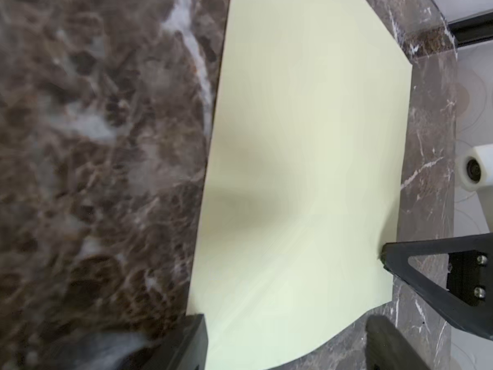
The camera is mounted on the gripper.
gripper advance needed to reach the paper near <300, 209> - 5.7 centimeters
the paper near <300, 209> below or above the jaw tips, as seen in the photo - above
